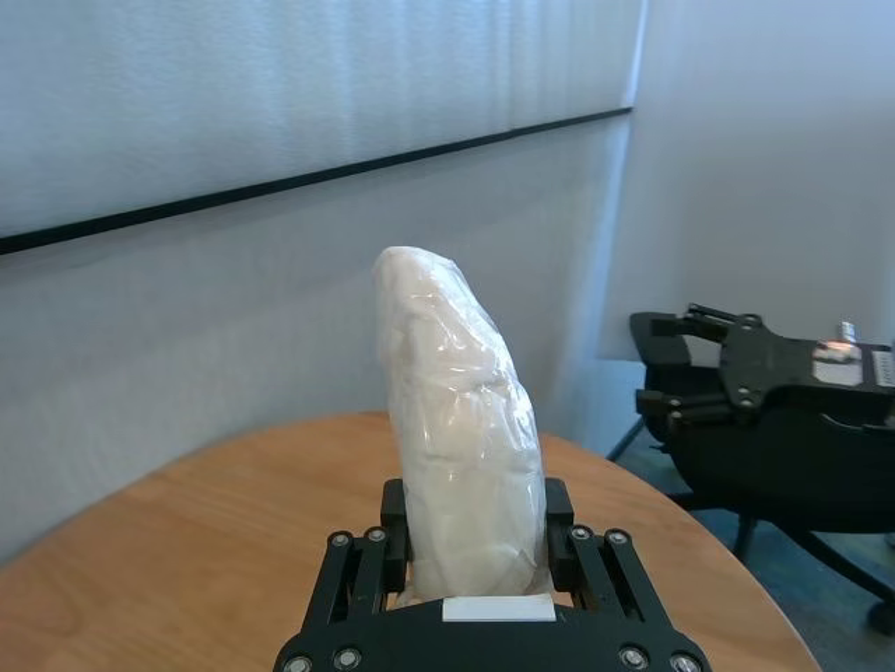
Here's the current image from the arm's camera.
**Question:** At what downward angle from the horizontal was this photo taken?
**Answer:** 27 degrees

